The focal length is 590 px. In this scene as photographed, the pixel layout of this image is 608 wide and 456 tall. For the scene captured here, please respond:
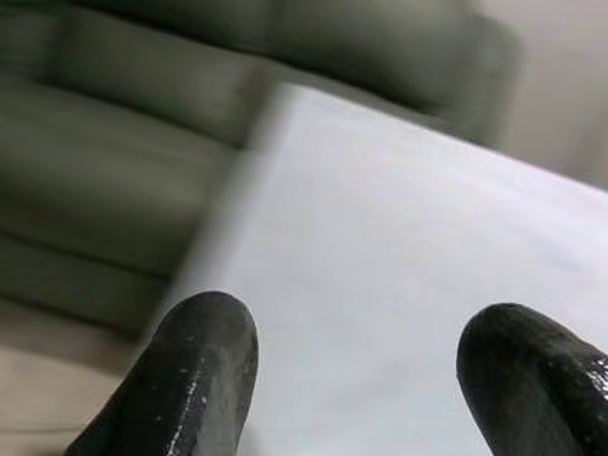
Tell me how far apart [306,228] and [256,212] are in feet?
0.112

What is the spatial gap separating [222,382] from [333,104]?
67.7 cm

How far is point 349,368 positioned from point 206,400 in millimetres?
203

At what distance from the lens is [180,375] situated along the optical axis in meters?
0.069

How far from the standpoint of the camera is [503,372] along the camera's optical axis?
0.086 meters

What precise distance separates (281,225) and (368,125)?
1.222 feet

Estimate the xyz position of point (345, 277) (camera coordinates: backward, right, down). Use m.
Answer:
(-0.344, 0.024, 0.029)

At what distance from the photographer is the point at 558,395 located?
0.070 metres

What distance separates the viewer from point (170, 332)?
8.1cm

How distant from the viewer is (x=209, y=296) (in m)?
0.096

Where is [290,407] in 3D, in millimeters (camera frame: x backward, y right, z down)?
(-226, -5, 70)

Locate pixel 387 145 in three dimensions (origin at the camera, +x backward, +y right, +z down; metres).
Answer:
(-0.692, 0.097, -0.094)

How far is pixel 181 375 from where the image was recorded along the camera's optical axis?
0.069m

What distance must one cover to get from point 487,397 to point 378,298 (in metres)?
0.242

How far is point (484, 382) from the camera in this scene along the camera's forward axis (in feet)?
0.305

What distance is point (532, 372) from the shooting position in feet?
0.253

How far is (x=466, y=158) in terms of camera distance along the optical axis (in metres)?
0.767
